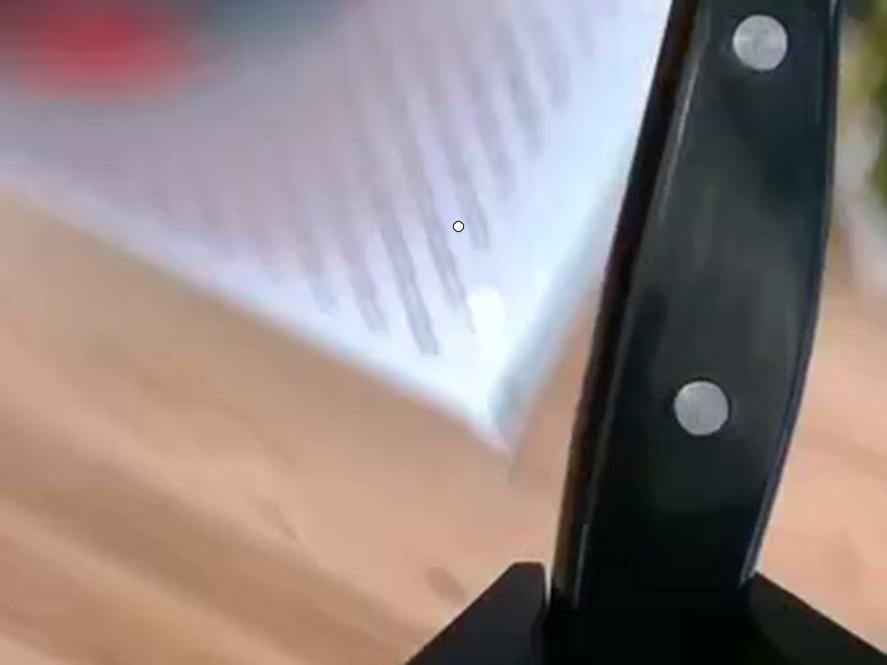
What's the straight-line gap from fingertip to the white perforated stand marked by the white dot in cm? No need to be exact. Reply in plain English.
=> Distance from the fingertips to the white perforated stand marked by the white dot: 16 cm.
